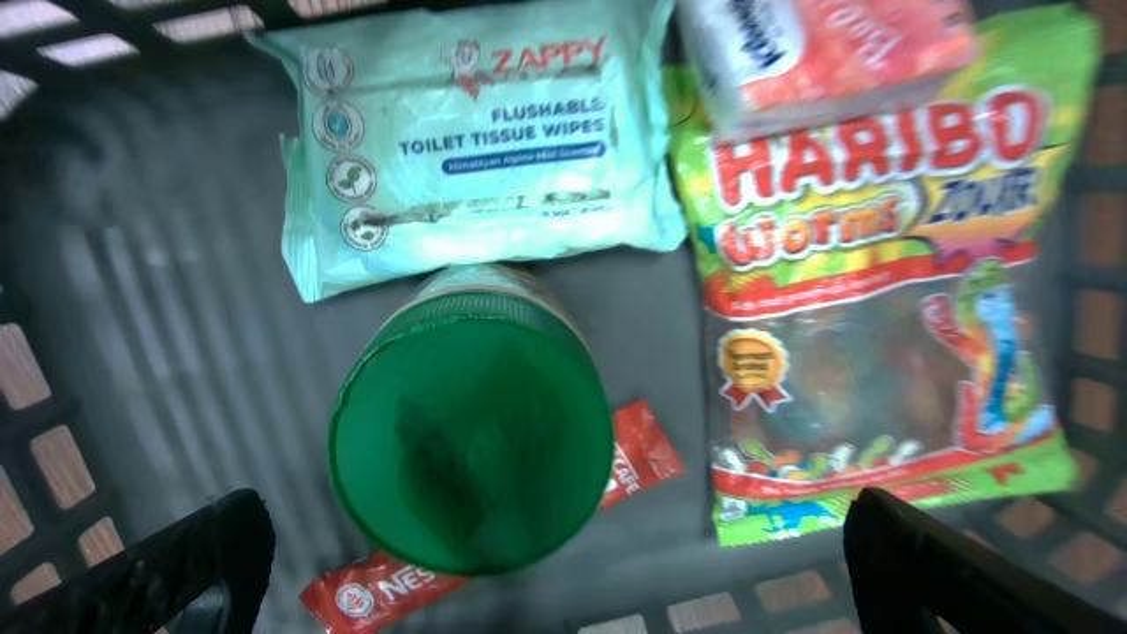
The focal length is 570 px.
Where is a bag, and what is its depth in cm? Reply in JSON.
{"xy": [867, 219], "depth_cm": 18.0}
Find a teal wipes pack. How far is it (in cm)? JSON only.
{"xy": [476, 155], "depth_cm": 17.1}
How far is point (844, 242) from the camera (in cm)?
18.3
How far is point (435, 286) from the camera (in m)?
0.158
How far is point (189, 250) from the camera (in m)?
0.192
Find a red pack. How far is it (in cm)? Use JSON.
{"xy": [370, 592], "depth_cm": 21.3}
